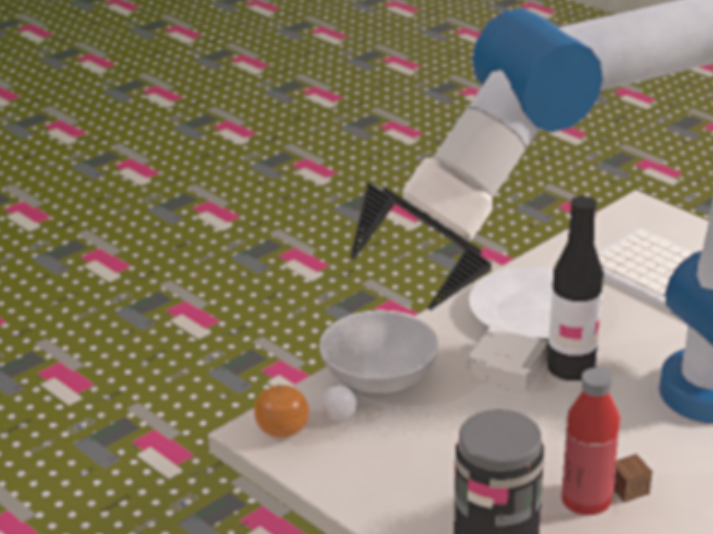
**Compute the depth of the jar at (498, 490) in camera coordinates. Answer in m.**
1.29m

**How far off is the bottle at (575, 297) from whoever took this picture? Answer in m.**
1.56m

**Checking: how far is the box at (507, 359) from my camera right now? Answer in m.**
1.61m

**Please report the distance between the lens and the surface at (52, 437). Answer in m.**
2.90m

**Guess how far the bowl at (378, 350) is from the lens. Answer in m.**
1.67m

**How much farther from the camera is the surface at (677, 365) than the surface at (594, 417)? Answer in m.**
0.23m

